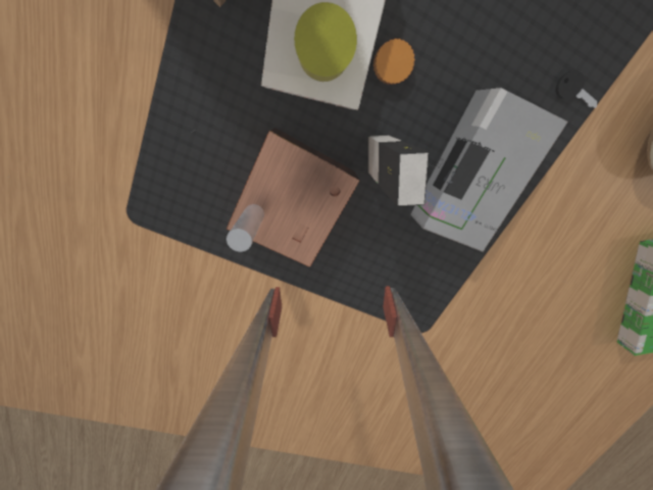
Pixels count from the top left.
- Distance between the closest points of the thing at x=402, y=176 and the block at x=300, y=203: 1.3 cm
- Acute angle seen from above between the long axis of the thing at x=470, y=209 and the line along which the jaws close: 67 deg
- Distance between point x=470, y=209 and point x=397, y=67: 12.8 cm
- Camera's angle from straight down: 24 deg
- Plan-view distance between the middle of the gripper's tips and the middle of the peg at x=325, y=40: 12.7 cm
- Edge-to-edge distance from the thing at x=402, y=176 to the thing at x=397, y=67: 4.0 cm
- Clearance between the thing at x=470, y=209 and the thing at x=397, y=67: 5.9 cm
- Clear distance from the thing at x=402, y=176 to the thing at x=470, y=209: 4.0 cm
